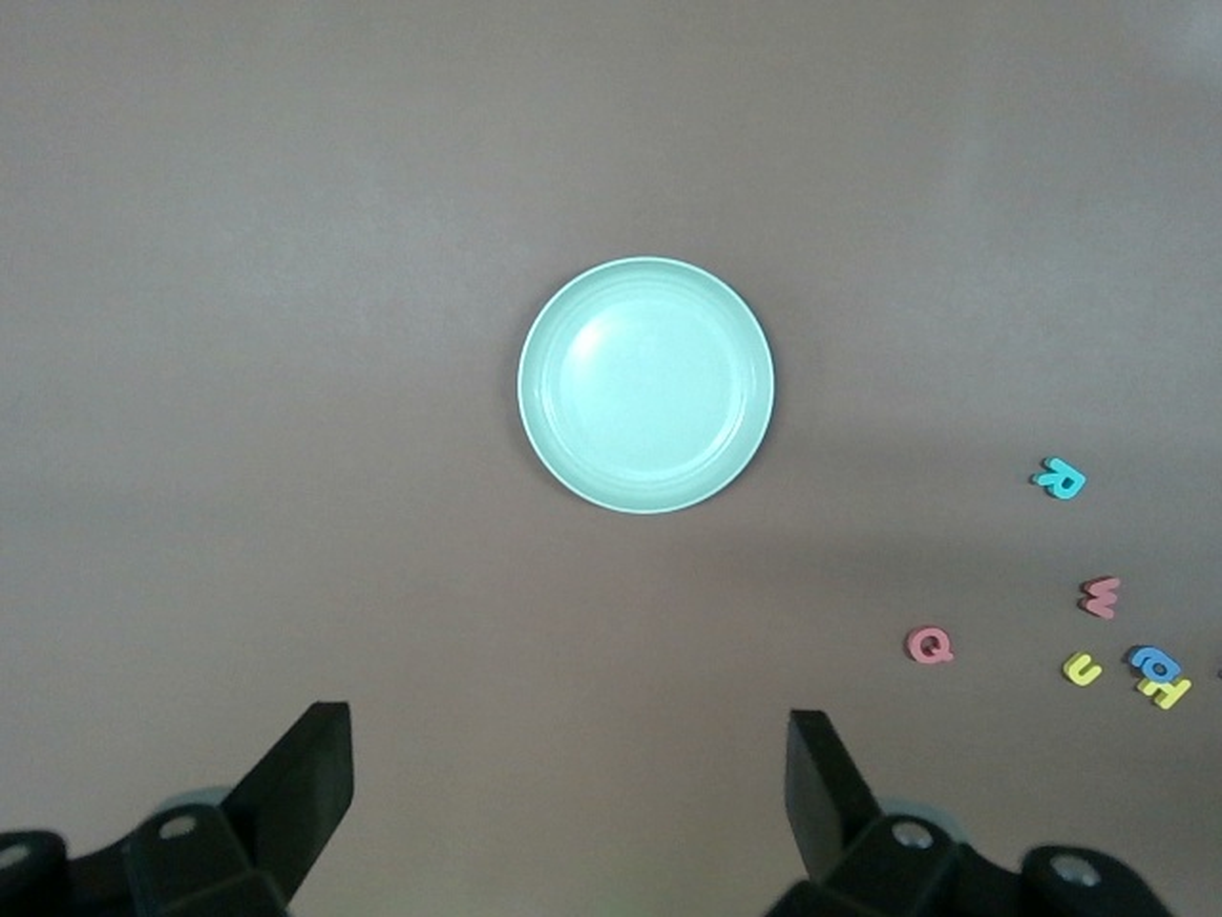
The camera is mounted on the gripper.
Operator: Tell me the width of the mint plate at pixel (x=648, y=386) in the real world. Give it in inches.
Robot: 7.9 inches.
Operator: Distance of the mint plate at pixel (x=648, y=386) from the lens in inches?
Robot: 23.5 inches.
